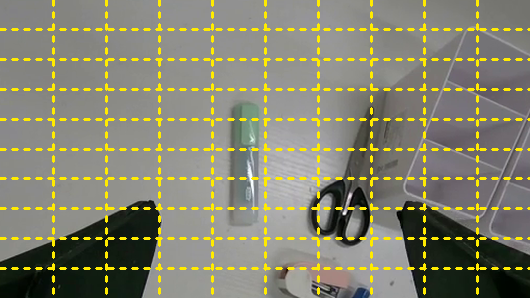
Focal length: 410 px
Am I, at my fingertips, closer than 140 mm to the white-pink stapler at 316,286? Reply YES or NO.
NO
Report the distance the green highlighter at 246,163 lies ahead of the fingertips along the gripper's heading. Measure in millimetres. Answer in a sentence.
The forward offset of the green highlighter at 246,163 from the gripper's fingertips along the gripper's axis is 165 mm.
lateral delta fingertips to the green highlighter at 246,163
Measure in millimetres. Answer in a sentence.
In the left-right direction, the green highlighter at 246,163 is displaced from the claw by 40 mm to the left.
